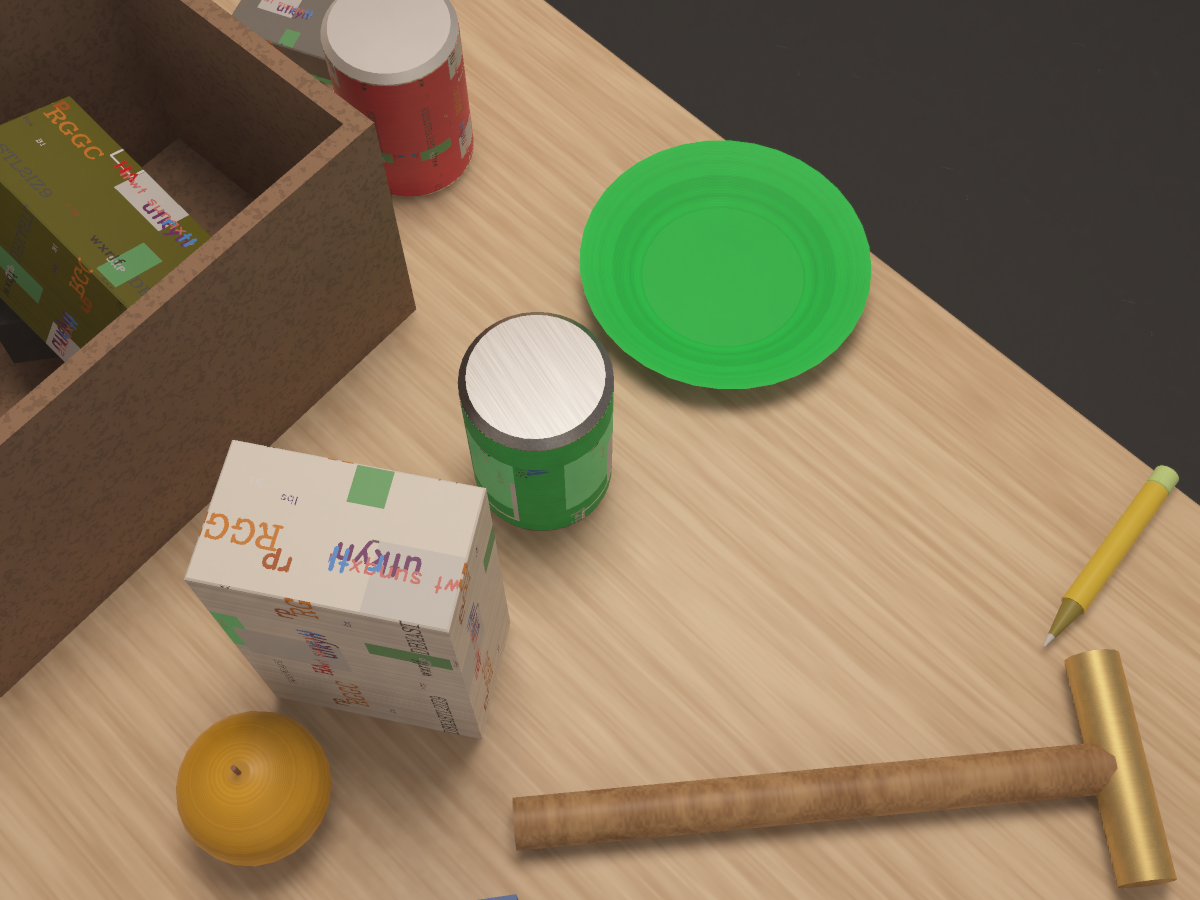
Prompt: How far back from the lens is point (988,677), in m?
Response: 0.721 meters

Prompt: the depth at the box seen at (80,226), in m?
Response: 0.666 meters

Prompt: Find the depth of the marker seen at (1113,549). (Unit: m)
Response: 0.736 meters

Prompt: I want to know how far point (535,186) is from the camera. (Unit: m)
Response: 0.846 meters

